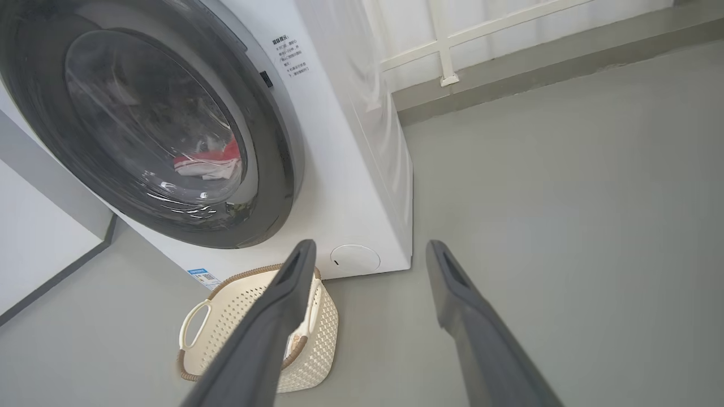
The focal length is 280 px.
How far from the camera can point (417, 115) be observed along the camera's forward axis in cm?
105.7

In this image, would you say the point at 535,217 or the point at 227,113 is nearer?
the point at 227,113

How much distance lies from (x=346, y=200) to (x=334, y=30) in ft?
0.830

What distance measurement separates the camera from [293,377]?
41.1 cm

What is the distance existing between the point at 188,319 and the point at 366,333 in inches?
13.70

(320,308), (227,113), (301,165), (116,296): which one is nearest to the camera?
(227,113)

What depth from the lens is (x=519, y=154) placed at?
0.730 m

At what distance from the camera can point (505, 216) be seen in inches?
23.51

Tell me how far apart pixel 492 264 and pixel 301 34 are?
1.620 feet

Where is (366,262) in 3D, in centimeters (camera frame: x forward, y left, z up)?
(57.1, -1.2, -12.6)

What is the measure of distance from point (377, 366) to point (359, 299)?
0.141 m

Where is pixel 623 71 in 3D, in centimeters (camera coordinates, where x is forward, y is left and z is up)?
(81.8, -81.6, 40.3)

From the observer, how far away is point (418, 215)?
703 mm

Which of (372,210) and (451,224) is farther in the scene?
(451,224)

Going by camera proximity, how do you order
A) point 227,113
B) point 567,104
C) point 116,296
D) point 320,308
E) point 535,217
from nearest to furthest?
point 227,113
point 320,308
point 535,217
point 567,104
point 116,296

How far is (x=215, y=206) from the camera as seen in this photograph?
19.46 inches

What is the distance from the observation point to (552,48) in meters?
0.969

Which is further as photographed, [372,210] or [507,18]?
[507,18]

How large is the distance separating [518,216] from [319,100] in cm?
47.8

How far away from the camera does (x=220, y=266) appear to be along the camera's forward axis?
658 mm

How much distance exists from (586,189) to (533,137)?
9.75 inches

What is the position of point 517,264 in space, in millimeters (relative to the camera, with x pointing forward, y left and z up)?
(506, -289, -117)

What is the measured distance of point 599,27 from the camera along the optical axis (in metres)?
0.957
